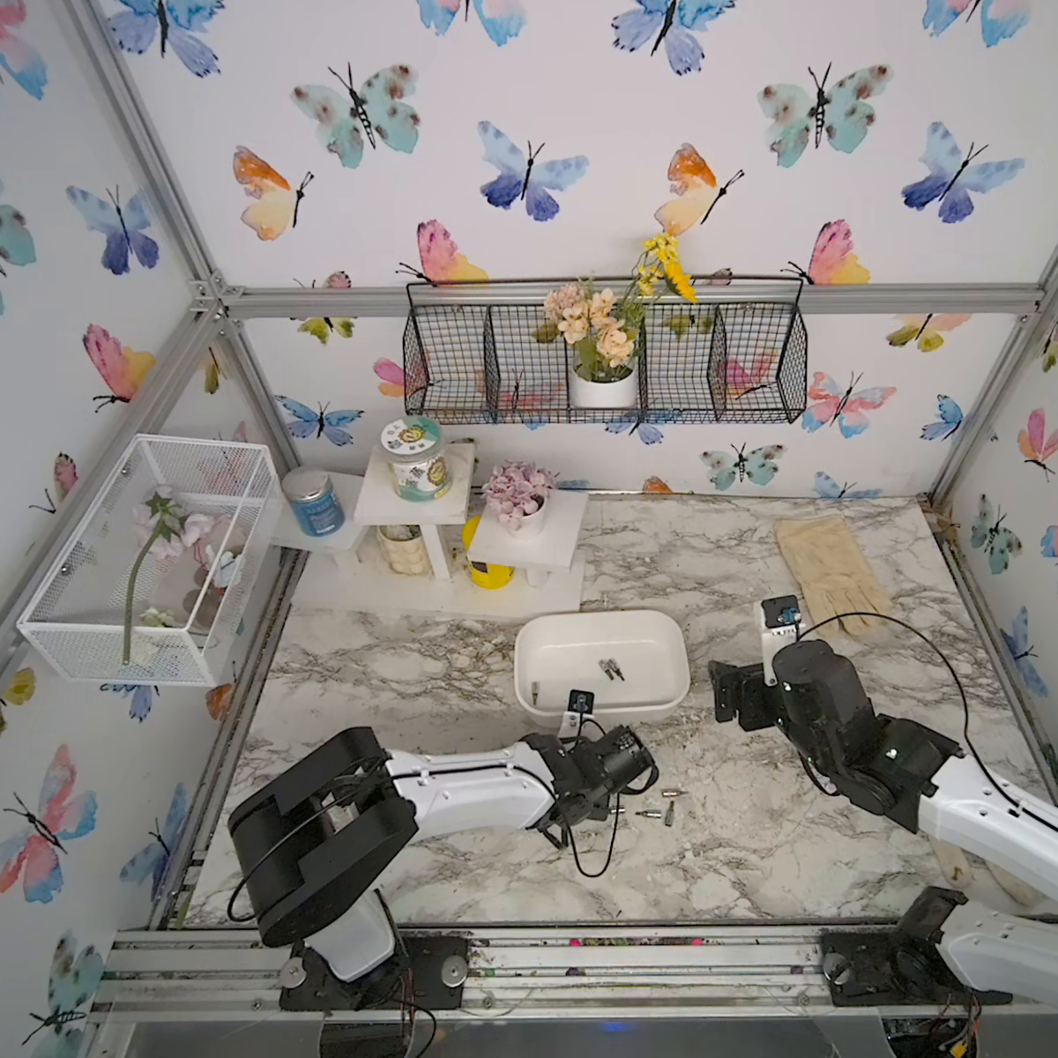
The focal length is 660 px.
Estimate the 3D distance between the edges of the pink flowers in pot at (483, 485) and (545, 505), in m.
0.09
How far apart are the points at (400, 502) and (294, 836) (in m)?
0.55
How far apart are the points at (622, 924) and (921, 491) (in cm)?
94.2
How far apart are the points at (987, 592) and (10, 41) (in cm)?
145.9
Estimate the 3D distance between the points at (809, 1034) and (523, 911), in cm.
34.2
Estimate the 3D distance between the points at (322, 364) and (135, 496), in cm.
39.3
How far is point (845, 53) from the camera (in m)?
0.76
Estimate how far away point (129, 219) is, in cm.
80.8
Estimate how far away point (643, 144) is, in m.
0.83
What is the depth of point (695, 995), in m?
0.74
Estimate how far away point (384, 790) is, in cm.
48.3
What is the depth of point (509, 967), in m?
0.77
